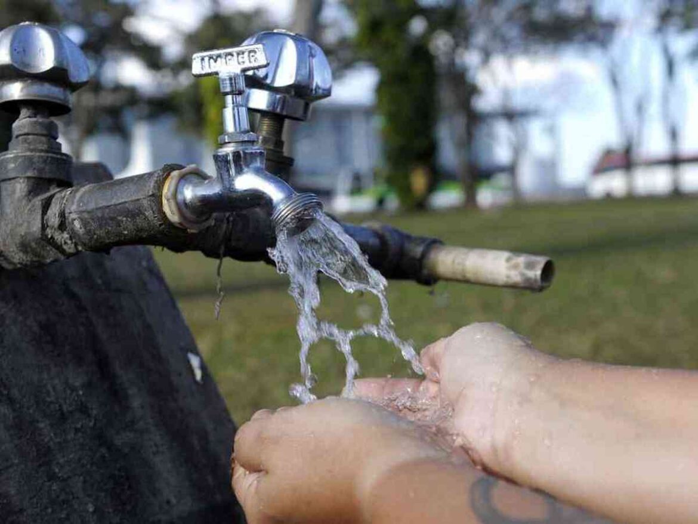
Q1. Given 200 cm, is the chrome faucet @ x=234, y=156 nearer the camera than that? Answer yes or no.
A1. Yes

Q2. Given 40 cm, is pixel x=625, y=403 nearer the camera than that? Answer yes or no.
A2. No

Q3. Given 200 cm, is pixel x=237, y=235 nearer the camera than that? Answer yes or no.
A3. Yes

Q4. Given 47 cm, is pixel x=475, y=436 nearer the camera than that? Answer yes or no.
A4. No

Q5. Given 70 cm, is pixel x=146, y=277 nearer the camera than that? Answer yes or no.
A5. No

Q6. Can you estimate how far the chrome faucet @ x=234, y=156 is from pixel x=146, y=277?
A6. 0.295 m

